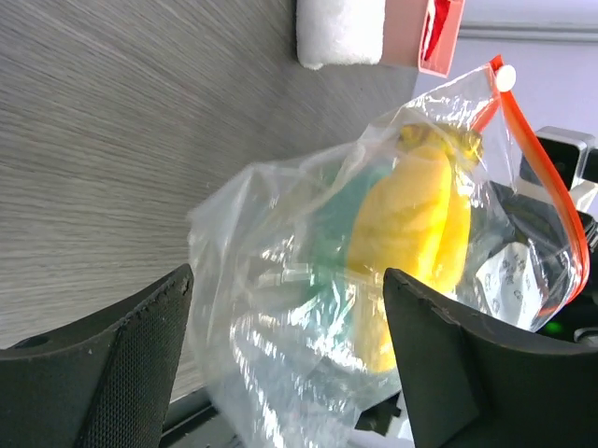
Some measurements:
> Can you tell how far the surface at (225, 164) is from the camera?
I'd estimate 27.8 centimetres.
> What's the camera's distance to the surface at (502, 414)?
Around 6.6 centimetres.
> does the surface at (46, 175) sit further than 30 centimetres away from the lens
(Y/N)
N
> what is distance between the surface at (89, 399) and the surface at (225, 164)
Around 22.4 centimetres.
